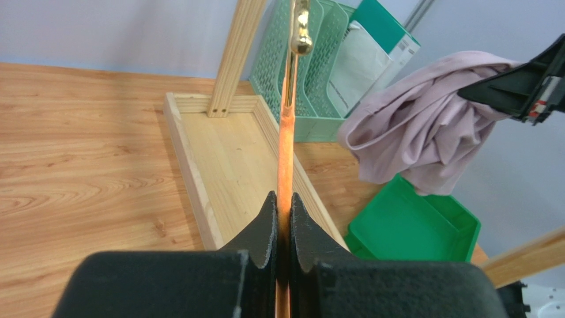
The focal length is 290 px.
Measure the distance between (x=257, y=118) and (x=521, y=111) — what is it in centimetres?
53.5

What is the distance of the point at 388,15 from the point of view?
0.69 meters

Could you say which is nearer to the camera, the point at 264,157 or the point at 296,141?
the point at 264,157

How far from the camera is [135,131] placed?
58.0cm

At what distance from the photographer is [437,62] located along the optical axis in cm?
42.4

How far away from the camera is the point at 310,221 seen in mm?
103

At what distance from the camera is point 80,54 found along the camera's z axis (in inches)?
24.24

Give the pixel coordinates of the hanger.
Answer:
(286, 152)

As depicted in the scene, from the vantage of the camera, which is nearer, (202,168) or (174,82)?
(202,168)

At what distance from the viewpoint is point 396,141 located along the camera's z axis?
458 mm

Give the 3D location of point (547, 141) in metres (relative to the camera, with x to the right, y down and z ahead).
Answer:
(0.625, -0.050, 0.680)

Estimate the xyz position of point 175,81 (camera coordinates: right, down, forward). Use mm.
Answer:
(-282, -205, 724)

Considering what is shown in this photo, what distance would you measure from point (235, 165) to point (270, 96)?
0.24m

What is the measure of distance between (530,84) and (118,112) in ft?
2.29

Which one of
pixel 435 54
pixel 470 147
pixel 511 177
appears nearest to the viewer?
pixel 470 147

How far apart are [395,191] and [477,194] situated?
248mm

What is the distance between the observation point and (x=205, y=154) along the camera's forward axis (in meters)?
0.60

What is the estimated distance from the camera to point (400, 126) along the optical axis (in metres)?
0.45
